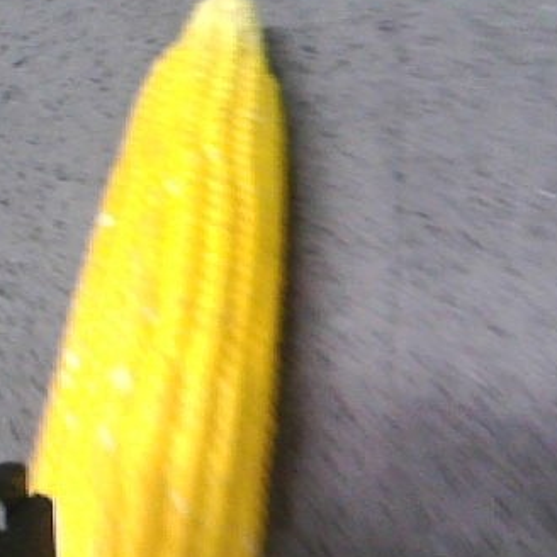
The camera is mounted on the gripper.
Relative to my gripper, is the corn at pixel (153, 444) on the left or the right?
left
What's the approach-axis offset to the corn at pixel (153, 444) from the fingertips?
5.2 centimeters
